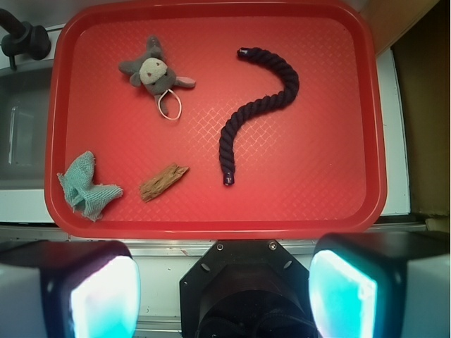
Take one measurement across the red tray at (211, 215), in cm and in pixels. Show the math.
Real span ≈ 40.9 cm
Opposite edges: (48, 119), (381, 119)
Span in the image = 381 - 48 = 333 px
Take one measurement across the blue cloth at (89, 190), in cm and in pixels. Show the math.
Real span ≈ 6.7 cm
Opposite edges: (69, 166), (104, 208)
Span in the image = √((104 - 69)² + (208 - 166)²) = 55 px
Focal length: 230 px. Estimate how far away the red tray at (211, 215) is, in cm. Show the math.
Distance from the camera = focal length × real span / span in the image = 230 × 40.9 / 333 = 28.2 cm
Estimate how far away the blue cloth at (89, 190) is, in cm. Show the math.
Distance from the camera = focal length × real span / span in the image = 230 × 6.7 / 55 = 28.0 cm
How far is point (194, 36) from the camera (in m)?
0.296
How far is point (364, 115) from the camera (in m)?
0.283
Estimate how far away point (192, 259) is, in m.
0.277
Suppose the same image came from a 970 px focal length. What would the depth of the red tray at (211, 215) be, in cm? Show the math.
Distance from the camera = focal length × real span / span in the image = 970 × 40.9 / 333 = 119.1 cm
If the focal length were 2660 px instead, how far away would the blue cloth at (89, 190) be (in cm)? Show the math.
Distance from the camera = focal length × real span / span in the image = 2660 × 6.7 / 55 = 324.0 cm
